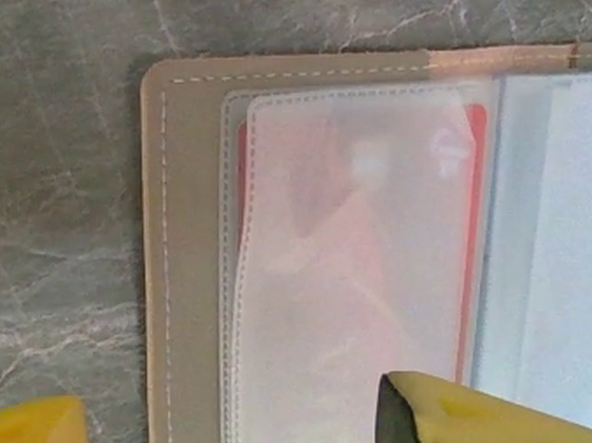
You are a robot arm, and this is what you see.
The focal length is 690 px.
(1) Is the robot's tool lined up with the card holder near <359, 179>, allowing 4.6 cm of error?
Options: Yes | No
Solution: Yes
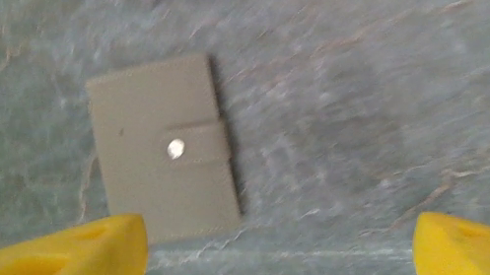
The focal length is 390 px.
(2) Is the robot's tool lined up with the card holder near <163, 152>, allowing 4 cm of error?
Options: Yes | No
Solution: No
